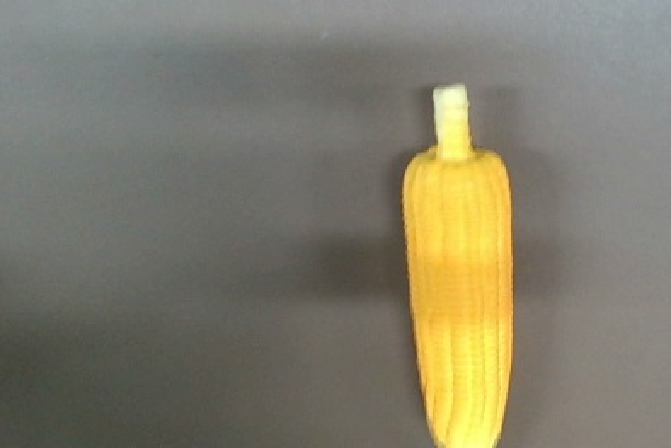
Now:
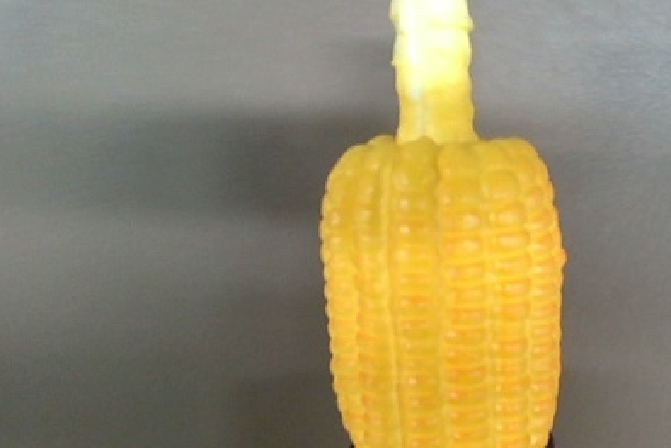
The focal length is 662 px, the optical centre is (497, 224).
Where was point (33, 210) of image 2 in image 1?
[201, 183]
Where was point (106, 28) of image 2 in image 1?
[242, 74]
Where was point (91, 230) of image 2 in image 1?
[236, 195]
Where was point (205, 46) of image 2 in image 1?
[302, 84]
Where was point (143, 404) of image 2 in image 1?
[271, 298]
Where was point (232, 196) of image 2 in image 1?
[321, 172]
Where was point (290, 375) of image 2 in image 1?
[359, 278]
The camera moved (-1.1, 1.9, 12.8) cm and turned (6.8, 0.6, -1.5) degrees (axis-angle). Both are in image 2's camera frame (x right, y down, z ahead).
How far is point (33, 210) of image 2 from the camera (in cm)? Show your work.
In image 1: (201, 183)
Lens distortion: too large to triangulate
Depth: about 19.3 cm
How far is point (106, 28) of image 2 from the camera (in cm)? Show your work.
In image 1: (242, 74)
Lens distortion: small
Corrected for the turn = (242, 74) rotated by (-6.8, -0.6, 1.5) degrees = (242, 148)
Disparity in x = 242 - 106 = 136 px
Pixels from centre = 242 - 497 = -255 px
Depth = (focal length * move right - pixels from centre * move ahead) / disparity = (662 * (-1.1) - (-255) * 12.8) / 136 = (-728.2 - (-3264)) / 136 = 2535.8 / 136 = 18.6 cm
